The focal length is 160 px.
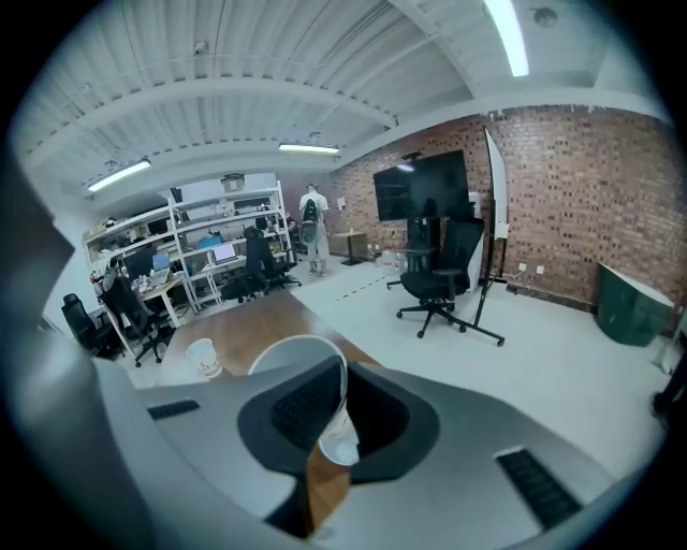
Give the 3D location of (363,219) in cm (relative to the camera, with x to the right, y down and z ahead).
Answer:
(47.9, -118.9, 358.5)

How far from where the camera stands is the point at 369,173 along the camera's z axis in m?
3.069

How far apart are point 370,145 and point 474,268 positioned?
9.708 ft

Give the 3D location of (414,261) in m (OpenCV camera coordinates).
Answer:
(1.053, -0.144, 2.227)

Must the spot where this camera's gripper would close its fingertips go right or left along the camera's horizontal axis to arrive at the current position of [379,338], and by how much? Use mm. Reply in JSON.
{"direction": "right", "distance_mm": 346}

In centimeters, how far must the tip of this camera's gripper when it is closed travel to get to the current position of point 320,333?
40.7

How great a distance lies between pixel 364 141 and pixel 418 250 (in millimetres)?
2813

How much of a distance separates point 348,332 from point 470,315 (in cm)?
131.3

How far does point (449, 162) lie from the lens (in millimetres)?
1299

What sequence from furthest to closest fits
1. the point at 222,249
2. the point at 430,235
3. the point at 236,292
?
the point at 222,249 > the point at 430,235 > the point at 236,292

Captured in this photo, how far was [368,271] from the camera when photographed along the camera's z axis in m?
3.137

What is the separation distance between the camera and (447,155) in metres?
1.284

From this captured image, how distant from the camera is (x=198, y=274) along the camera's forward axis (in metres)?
2.230

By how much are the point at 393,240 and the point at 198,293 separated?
11.777 ft

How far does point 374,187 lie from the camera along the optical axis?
310.3cm

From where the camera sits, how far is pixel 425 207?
1.680 metres

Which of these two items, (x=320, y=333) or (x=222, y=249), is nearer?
(x=320, y=333)

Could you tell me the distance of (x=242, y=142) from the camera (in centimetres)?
221.2

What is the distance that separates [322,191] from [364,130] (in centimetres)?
217.7

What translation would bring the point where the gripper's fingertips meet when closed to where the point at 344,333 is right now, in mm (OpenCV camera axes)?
(23, 565, 1438)

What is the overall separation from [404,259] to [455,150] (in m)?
1.714

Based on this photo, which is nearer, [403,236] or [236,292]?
[236,292]

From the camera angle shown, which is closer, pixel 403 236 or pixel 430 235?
pixel 430 235

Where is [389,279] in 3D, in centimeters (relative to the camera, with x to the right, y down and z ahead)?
(77.3, 13.8, 260.9)

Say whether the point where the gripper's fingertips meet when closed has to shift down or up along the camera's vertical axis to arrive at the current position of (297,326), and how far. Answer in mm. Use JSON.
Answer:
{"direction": "down", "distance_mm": 136}

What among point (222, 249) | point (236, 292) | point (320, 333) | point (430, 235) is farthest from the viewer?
point (222, 249)

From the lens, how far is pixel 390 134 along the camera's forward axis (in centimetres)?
238.2
